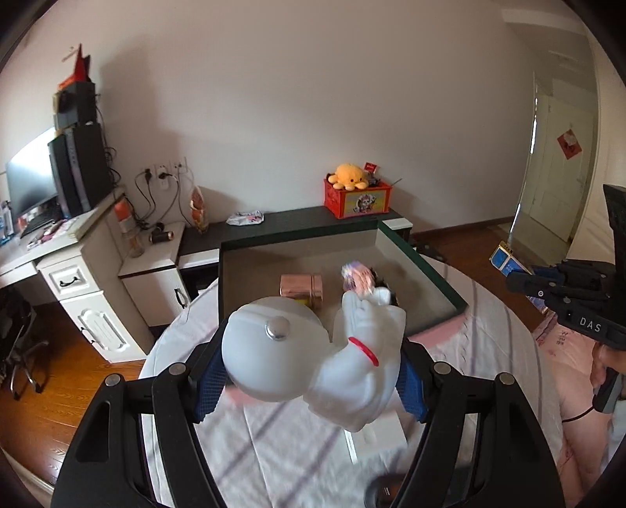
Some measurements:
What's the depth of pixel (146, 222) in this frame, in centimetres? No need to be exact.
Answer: about 108 cm
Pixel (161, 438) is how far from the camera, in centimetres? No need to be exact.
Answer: about 4 cm
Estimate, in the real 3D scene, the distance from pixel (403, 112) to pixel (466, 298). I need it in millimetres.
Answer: about 1362 mm
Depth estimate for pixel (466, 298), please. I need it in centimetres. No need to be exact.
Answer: about 32 cm
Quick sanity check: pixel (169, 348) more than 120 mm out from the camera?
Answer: yes
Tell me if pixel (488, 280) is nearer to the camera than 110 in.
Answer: yes
